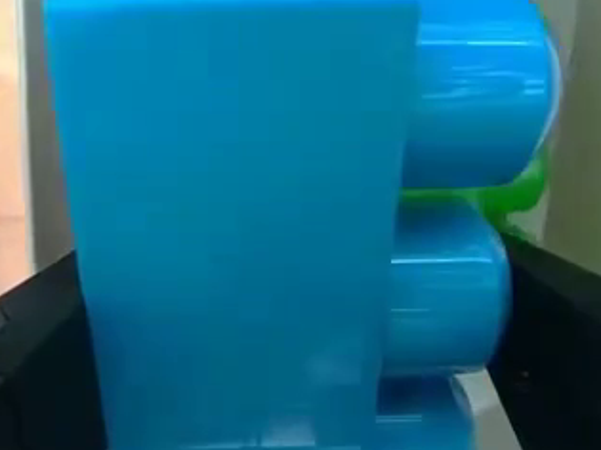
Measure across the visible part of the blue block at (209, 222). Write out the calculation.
Physical span ≈ 3.7 cm
Edges: (73, 222), (392, 222)
Span in the image = 392 - 73 = 319 px
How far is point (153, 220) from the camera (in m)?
0.072
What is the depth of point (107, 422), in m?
0.084
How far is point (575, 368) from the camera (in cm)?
7.5
